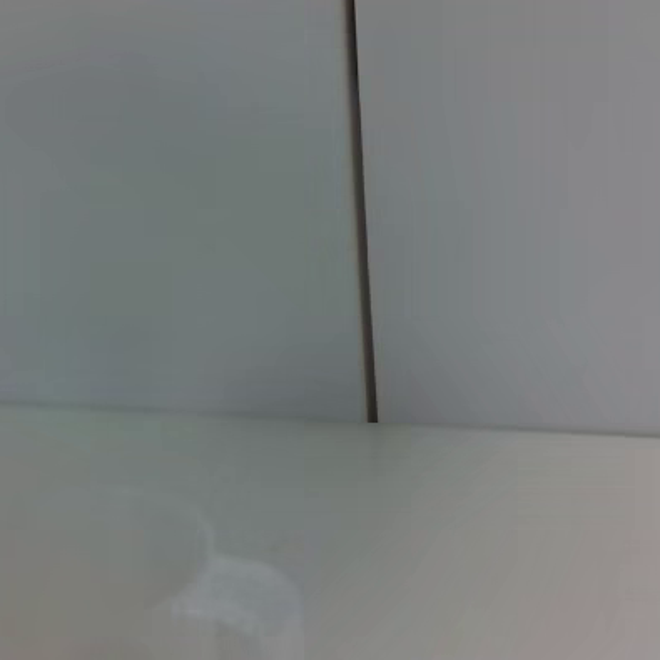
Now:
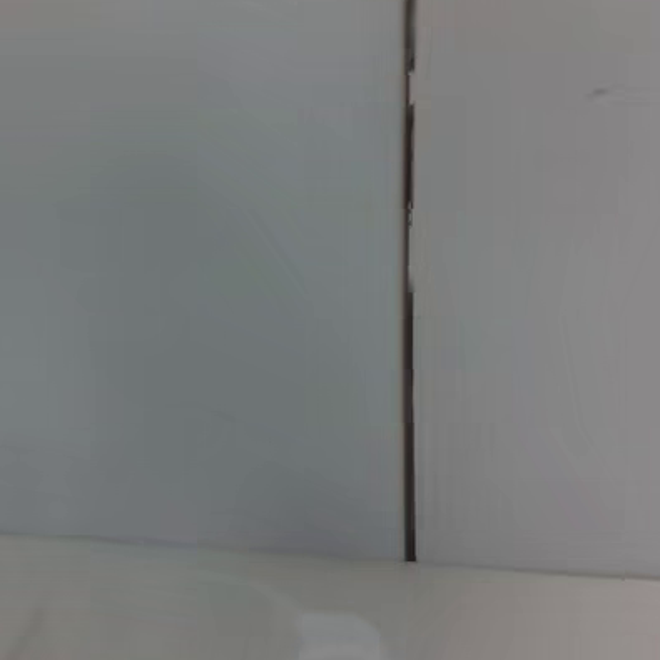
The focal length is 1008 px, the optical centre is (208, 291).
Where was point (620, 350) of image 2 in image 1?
[563, 216]
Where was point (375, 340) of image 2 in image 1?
[329, 216]
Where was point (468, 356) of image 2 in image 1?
[417, 228]
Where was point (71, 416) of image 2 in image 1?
[57, 298]
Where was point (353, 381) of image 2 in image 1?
[311, 257]
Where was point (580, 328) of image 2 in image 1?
[523, 196]
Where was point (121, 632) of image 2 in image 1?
[90, 488]
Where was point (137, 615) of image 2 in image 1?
[109, 474]
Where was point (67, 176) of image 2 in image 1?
[36, 70]
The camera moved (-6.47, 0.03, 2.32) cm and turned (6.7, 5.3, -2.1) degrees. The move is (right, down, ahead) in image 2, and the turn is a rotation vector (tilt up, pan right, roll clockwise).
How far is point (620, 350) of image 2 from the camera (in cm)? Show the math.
Same point in image 1: (563, 216)
Lens distortion: small
With the camera's turn undone = (563, 216) rotated by (-6.7, -5.3, 2.1) degrees = (461, 346)
Disparity in x = 461 − 620 = -159 px
Pixels from centre = 461 − 208 = 253 px
Depth = (focal length × move right − pixels from centre × move ahead) / disparity = (1008 × (-6.47) − 253 × 2.32) / (-159) = (-6521.76 − 586.96) / (-159) = -7108.72 / (-159) = 44.7 cm
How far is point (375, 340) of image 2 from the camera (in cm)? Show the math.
Same point in image 1: (329, 216)
Lens distortion: small
With the camera's turn undone = (329, 216) rotated by (-6.7, -5.3, 2.1) degrees = (235, 337)
Disparity in x = 235 − 375 = -140 px
Pixels from centre = 235 − 208 = 27 px
Depth = (focal length × move right − pixels from centre × move ahead) / disparity = (1008 × (-6.47) − 27 × 2.32) / (-140) = (-6521.76 − 62.64) / (-140) = -6584.4 / (-140) = 47.0 cm
